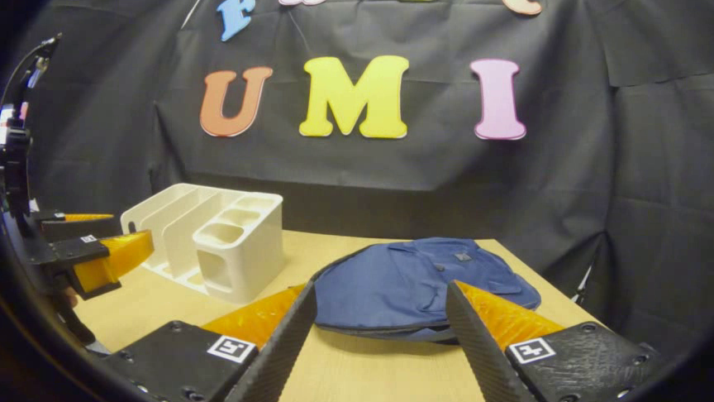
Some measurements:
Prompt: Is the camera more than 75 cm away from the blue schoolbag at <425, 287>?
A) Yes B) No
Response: B

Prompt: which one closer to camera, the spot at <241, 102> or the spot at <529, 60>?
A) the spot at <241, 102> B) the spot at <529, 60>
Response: B

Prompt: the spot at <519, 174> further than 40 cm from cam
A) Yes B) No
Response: A

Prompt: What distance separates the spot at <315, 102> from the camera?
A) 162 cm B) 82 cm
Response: B

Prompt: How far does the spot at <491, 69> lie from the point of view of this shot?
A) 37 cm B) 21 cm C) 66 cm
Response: C

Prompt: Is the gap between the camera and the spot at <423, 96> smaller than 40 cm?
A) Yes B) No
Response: B

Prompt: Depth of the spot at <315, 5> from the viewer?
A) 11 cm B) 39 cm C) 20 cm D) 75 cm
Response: D

